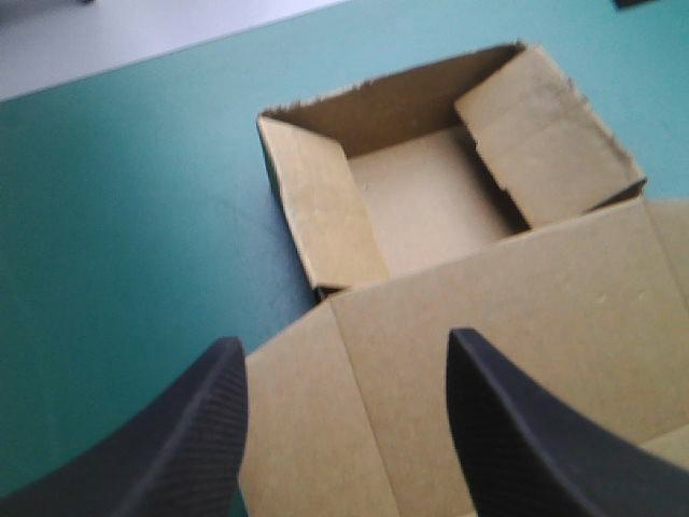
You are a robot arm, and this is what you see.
In the direction the gripper is pointing, how far off is the box located at (451, 204) in cm?
41.6 cm
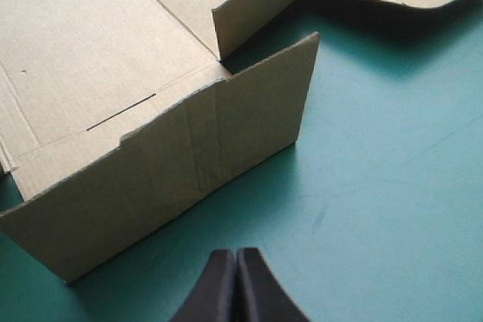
In the direction the gripper is pointing, how far off is the faint dark scuff located at (318, 219) in cm?
14.8 cm
